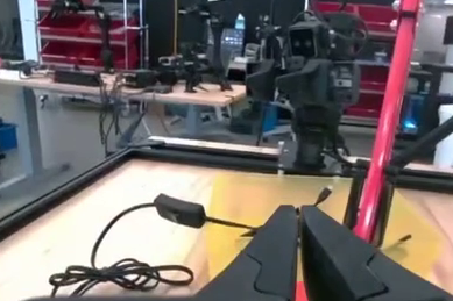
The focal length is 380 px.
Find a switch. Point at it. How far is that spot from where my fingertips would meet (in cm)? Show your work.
Where the fingertips would meet: at (300, 224), depth ≈ 11.0 cm
Switch: at (181, 213), depth ≈ 39.5 cm
Ahead = object depth − fingertip depth = 39.5 − 11.0 = 28.5 cm
Right of the fingertips ≈ -9.8 cm
Down from the fingertips ≈ 3.8 cm
Total distance = √(ahead² + right² + down²) = √(28.5² + (-9.8)² + 3.8²) = 30.4 cm
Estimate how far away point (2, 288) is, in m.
0.370
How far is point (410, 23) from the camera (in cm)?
27.4
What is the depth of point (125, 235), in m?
0.489
